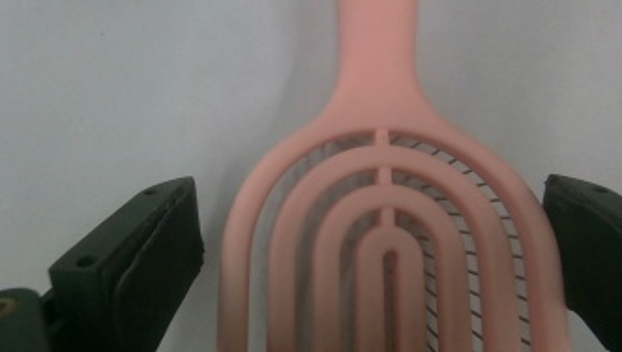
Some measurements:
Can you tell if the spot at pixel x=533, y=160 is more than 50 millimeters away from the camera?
yes
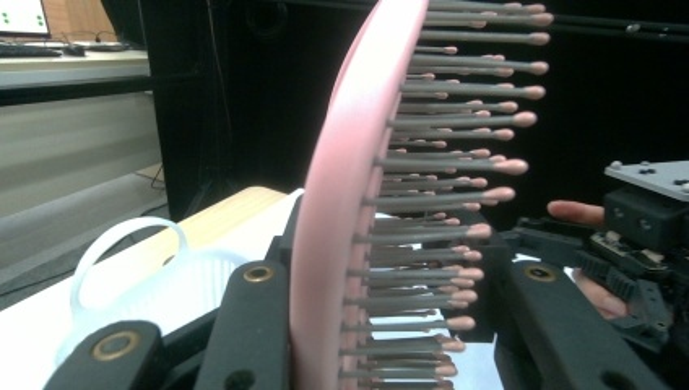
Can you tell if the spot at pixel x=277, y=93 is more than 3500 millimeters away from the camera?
no
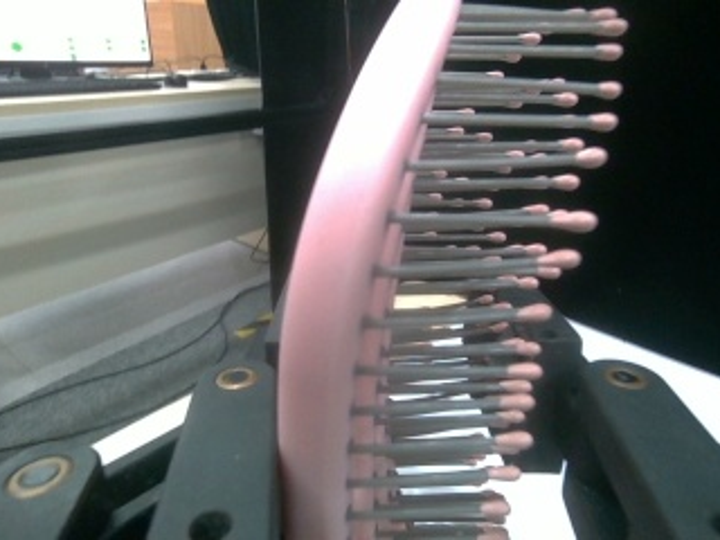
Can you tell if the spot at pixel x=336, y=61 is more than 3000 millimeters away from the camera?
no
